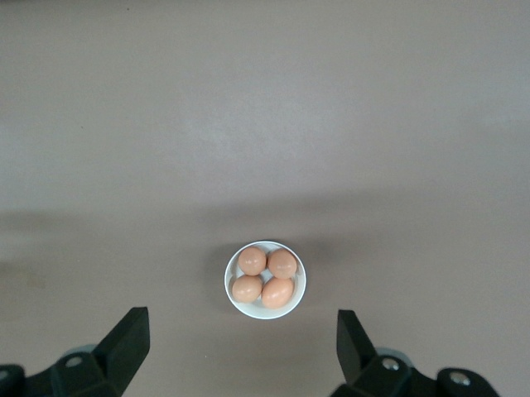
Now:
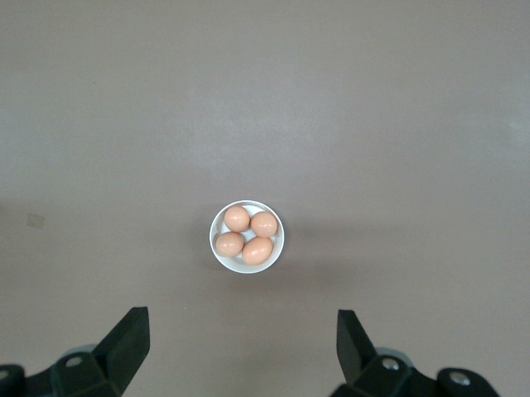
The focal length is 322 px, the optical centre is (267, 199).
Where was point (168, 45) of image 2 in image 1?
[157, 77]
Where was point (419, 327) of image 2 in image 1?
[460, 354]
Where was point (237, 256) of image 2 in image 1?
[256, 300]
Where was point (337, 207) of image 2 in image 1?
[359, 234]
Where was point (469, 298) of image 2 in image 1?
[513, 318]
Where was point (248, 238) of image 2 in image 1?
[266, 278]
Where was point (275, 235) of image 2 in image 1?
[295, 273]
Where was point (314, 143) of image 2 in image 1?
[328, 168]
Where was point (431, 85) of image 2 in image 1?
[452, 91]
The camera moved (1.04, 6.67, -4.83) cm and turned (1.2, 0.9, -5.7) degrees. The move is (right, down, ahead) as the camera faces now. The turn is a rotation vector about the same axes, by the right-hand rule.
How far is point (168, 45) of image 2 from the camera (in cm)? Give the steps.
In image 1: (157, 77)
Lens distortion: small
Corrected for the turn = (157, 77) rotated by (-1.2, -0.9, 5.7) degrees = (165, 74)
Disparity in y = 74 − 45 = 29 px
Pixels from centre = 74 − 199 = -125 px
Depth = (focal length × move down − pixels from centre × move ahead) / disparity = (322 × 6.67 − (-125) × (-4.83)) / 29 = (2147.74 − 603.75) / 29 = 1543.99 / 29 = 53.2 cm
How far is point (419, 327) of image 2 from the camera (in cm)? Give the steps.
In image 1: (460, 354)
Lens distortion: small
Corrected for the turn = (460, 354) rotated by (-1.2, -0.9, 5.7) degrees = (439, 379)
Disparity in y = 379 − 327 = 52 px
Pixels from centre = 379 − 199 = 180 px
Depth = (focal length × move down − pixels from centre × move ahead) / disparity = (322 × 6.67 − 180 × (-4.83)) / 52 = (2147.74 − (-869.4)) / 52 = 3017.14 / 52 = 58.0 cm
